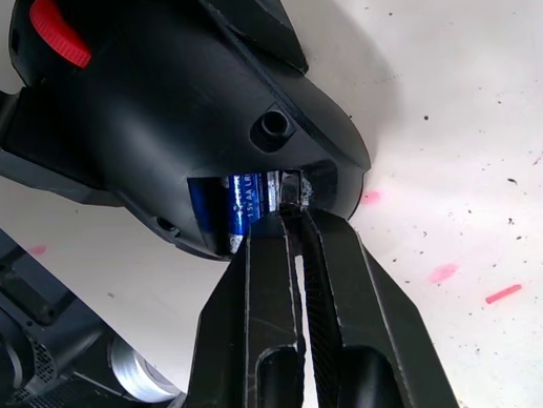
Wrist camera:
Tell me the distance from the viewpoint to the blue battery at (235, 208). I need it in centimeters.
11.3
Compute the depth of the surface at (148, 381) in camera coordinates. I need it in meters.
0.358
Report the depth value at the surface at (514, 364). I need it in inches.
6.0
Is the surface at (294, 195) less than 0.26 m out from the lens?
Yes
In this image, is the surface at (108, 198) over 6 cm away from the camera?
Yes
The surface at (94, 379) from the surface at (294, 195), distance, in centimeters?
34.3
